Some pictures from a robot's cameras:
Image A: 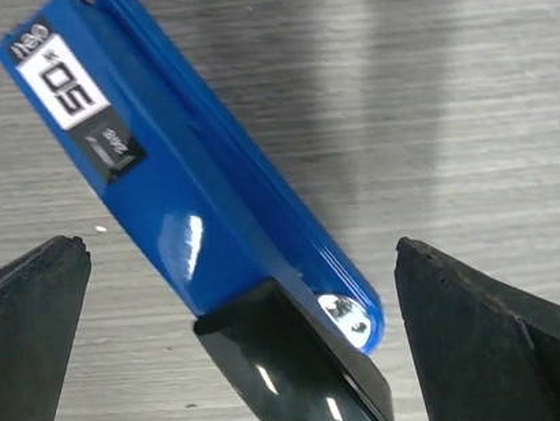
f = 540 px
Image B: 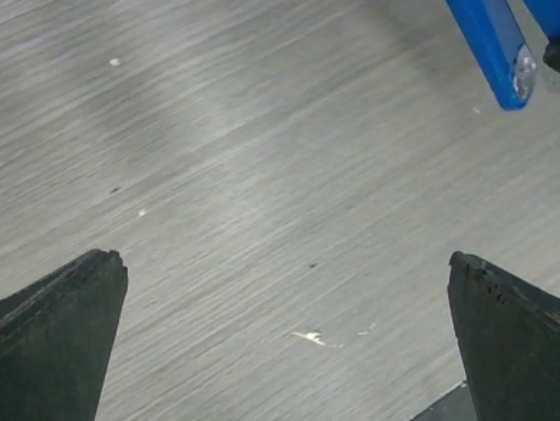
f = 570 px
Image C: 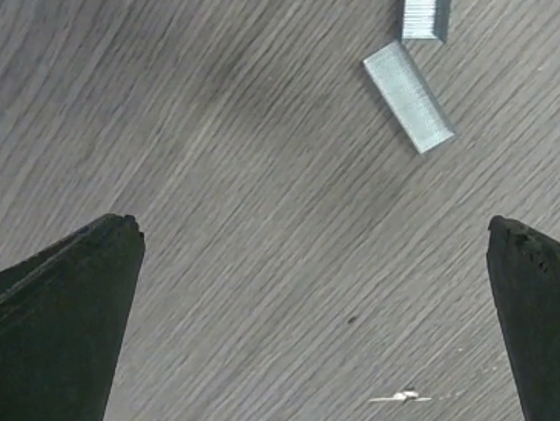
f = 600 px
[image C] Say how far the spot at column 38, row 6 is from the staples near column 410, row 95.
105 mm
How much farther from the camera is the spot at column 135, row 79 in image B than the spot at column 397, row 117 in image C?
89 mm
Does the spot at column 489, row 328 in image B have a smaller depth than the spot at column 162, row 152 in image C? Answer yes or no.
Yes
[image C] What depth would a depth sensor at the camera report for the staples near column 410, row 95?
171 mm
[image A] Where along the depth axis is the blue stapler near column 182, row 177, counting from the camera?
122 mm
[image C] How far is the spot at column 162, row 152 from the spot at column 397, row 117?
71 mm
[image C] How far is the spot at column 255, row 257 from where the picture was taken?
203 mm
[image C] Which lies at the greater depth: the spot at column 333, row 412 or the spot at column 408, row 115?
The spot at column 333, row 412
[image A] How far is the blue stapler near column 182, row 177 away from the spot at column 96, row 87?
28 mm
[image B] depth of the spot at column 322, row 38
289 mm
